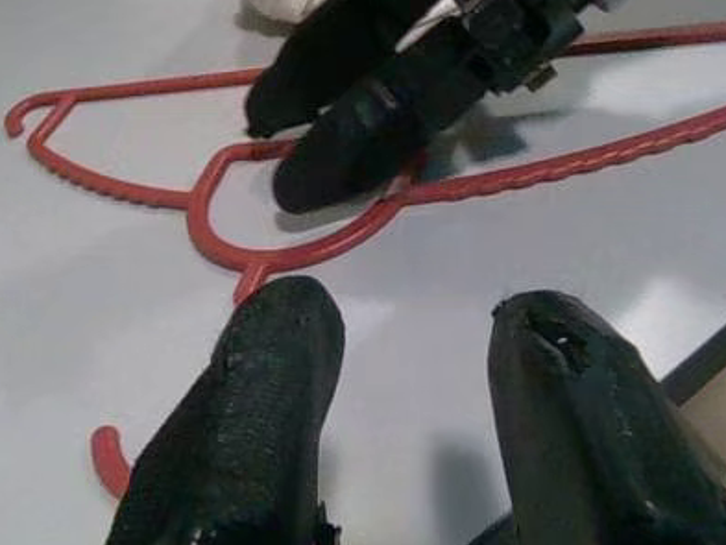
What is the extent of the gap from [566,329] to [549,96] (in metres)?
0.177

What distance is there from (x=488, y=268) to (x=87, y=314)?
0.127 metres

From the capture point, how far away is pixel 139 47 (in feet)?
1.217

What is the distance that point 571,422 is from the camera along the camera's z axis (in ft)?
0.231

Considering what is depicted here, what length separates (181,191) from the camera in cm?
26.4

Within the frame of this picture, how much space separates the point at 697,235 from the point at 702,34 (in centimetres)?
8.7

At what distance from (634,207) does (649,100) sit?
0.047 meters

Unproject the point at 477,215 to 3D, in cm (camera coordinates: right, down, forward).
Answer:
(3.3, -1.6, 21.5)

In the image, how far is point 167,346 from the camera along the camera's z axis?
8.46 inches

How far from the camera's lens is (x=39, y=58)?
1.329 feet

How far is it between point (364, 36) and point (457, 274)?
89mm

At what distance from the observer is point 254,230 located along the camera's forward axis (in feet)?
0.789

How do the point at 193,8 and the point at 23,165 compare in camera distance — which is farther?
the point at 193,8

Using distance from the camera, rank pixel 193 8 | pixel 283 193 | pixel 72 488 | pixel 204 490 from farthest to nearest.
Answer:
1. pixel 193 8
2. pixel 283 193
3. pixel 72 488
4. pixel 204 490

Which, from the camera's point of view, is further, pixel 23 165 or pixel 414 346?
pixel 23 165

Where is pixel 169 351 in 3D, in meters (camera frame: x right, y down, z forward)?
(-0.056, 0.023, 0.213)

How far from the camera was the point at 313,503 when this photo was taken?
77mm

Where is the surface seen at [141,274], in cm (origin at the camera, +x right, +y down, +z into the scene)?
(-7.2, 0.1, 24.2)

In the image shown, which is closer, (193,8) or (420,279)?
(420,279)

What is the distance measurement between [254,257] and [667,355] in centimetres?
11.8

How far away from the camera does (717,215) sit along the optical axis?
0.192m

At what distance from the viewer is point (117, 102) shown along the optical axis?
336 mm

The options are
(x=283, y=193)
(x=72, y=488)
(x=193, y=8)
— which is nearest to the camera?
(x=72, y=488)
